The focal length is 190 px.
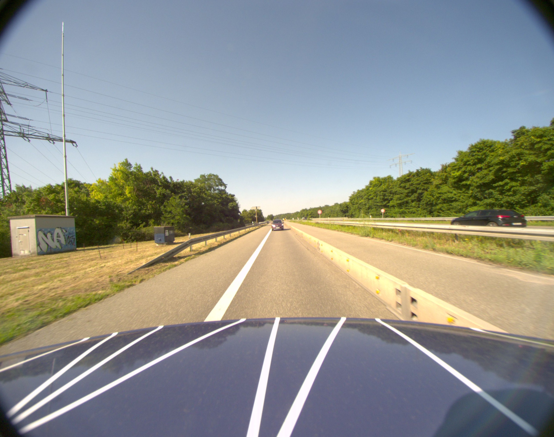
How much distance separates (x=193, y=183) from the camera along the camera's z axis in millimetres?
40638

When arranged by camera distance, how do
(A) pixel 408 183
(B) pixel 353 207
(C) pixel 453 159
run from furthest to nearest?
1. (B) pixel 353 207
2. (A) pixel 408 183
3. (C) pixel 453 159

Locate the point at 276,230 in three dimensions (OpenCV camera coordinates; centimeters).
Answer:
(-25, 140, 2628)

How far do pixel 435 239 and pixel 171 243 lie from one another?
16.7 m

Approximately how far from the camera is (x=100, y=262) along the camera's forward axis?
9179 millimetres

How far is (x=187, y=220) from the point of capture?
29035 millimetres

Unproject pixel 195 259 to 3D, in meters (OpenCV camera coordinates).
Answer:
(-3.61, 1.71, 8.54)

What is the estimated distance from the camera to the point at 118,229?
2407 cm

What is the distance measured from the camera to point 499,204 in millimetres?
21704

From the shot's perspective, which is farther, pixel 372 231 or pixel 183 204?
pixel 183 204

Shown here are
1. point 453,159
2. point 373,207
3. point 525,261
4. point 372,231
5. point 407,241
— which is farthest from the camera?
point 373,207

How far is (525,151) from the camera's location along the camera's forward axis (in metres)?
18.6

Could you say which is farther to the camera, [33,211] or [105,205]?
[105,205]

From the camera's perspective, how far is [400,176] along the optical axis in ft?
128

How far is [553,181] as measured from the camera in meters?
20.3

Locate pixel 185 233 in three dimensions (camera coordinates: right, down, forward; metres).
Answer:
(-13.45, 1.79, 28.17)

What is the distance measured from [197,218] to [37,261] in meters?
24.8

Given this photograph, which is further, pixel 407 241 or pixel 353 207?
pixel 353 207

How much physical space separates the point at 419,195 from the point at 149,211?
43.3 meters

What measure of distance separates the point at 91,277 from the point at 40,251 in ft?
43.9

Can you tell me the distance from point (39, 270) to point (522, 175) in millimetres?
36711

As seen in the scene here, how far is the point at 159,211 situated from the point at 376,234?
90.0 ft

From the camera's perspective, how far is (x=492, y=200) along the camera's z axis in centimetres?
2234
